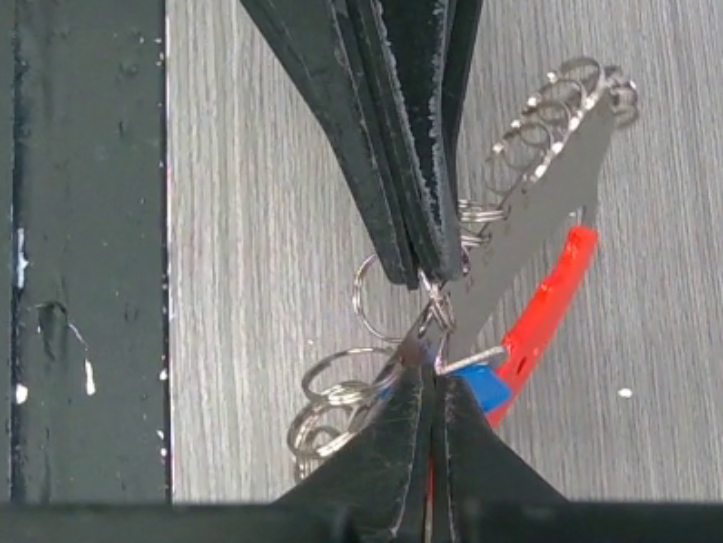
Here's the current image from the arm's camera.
**Question:** Estimate how far from the lens the surface at column 687, row 306 is. [centimetres] Roughly is fine.
**Answer:** Approximately 29 cm.

**Question:** From where the camera sits, does the surface at column 665, row 331 lie nearer than the surface at column 356, row 24?
**Answer:** No.

**Question:** Measure how far the surface at column 687, row 306 and the surface at column 100, row 98 are from each other. [centimetres] Roughly is fine.
**Answer:** Approximately 26 cm.

**Question:** Distance of the surface at column 100, row 98 from the lens? [centimetres] Roughly is fine.
**Answer:** Approximately 32 cm.

